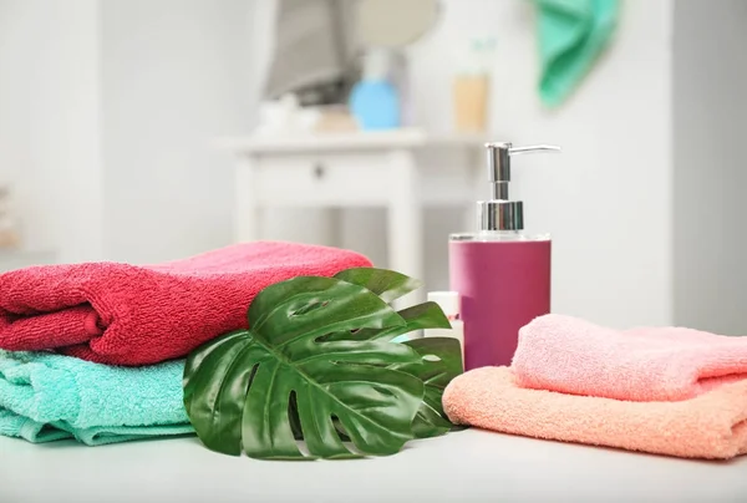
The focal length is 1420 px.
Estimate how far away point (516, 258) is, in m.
1.08
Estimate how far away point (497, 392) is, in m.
1.01
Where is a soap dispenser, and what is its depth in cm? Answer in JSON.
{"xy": [501, 268], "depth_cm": 108.2}
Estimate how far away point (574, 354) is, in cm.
99.4
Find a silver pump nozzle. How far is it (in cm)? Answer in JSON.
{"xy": [499, 188], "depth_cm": 110.1}
